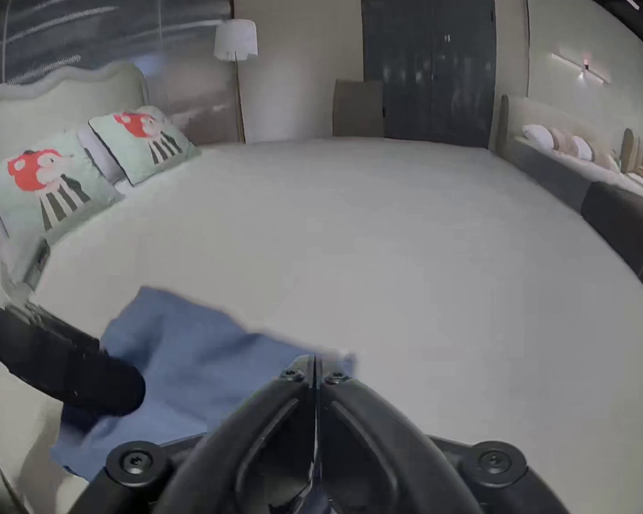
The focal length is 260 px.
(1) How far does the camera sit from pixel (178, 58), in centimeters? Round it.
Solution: Somewhere near 140 cm.
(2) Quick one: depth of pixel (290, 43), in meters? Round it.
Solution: Approximately 2.00 m.
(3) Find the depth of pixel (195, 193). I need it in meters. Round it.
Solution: It's 0.62 m away.
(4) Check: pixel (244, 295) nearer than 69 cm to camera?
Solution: yes
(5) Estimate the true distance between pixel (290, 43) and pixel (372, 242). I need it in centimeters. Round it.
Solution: ~272 cm
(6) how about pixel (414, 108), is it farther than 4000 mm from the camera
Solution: no
